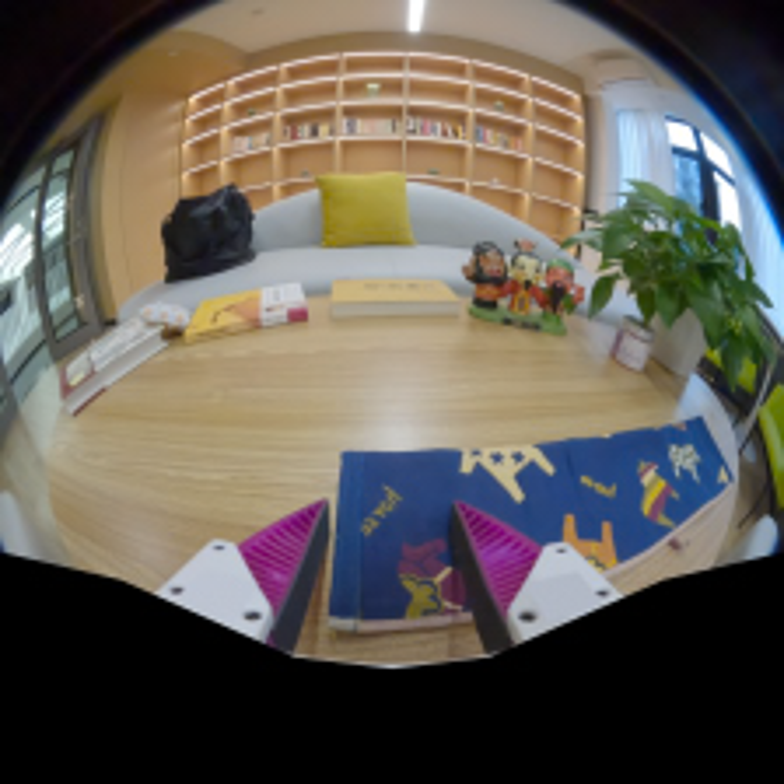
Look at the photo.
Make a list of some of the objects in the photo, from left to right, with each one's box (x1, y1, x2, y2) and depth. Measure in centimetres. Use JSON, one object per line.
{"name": "light gray sofa", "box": [119, 182, 634, 326], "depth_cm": 128.8}
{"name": "black bag", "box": [161, 186, 256, 284], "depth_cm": 81.2}
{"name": "yellow book", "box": [182, 284, 308, 343], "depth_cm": 46.1}
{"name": "yellow cushion", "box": [315, 172, 416, 248], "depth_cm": 114.7}
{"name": "blue patterned cloth", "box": [329, 416, 735, 626], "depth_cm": 19.5}
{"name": "yellow book", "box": [332, 280, 462, 318], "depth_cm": 45.5}
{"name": "colorful cartoon figurine", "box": [462, 242, 518, 312], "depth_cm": 43.9}
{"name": "colorful cartoon figurine", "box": [508, 242, 542, 315], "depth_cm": 42.3}
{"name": "colorful cartoon figurine", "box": [528, 259, 584, 336], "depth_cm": 43.0}

